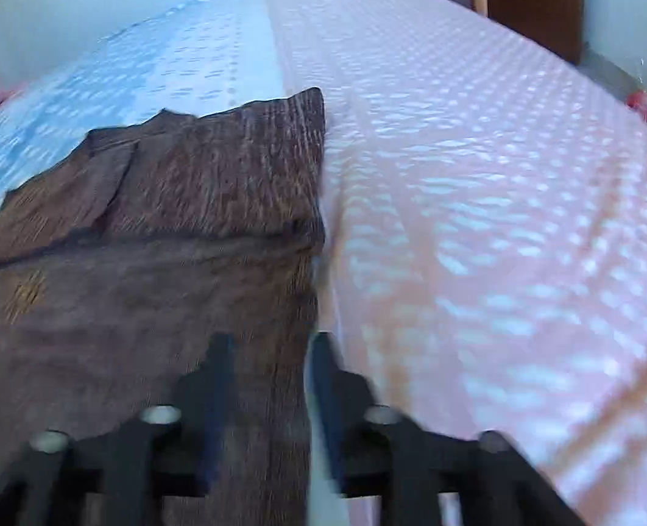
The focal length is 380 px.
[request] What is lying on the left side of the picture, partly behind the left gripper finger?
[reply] A folded piece of fabric
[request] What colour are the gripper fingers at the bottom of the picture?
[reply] The gripper fingers are black.
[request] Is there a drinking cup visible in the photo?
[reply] No, there is no drinking cup visible in the photo.
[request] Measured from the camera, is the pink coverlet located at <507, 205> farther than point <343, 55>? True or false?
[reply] False
